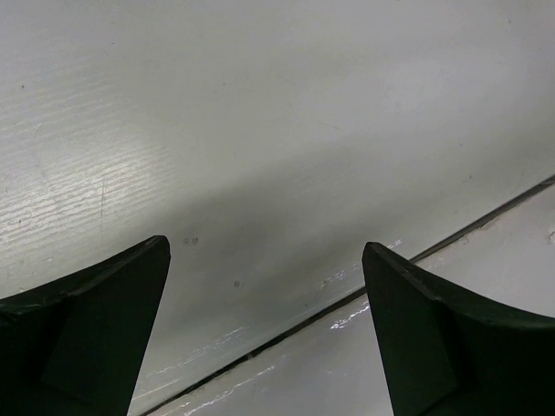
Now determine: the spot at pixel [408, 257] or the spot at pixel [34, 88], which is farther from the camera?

Of the spot at pixel [408, 257] and the spot at pixel [34, 88], the more distant from the viewpoint is the spot at pixel [408, 257].

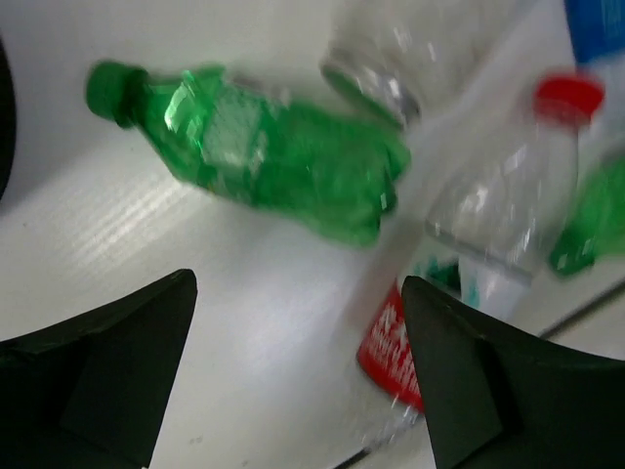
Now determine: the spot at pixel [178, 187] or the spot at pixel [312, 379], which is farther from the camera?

Of the spot at pixel [178, 187] and the spot at pixel [312, 379], the more distant from the viewpoint is the spot at pixel [312, 379].

